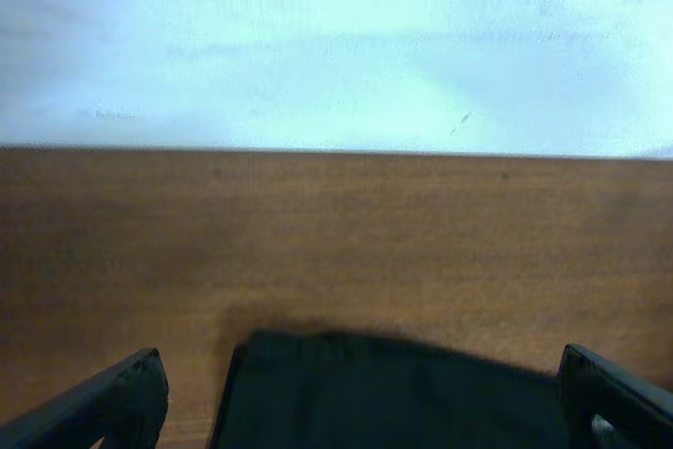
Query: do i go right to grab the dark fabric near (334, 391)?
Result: No.
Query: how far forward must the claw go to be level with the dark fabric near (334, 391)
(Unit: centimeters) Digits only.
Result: 6.7
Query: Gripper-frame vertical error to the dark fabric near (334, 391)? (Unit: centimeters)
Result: down by 8.3
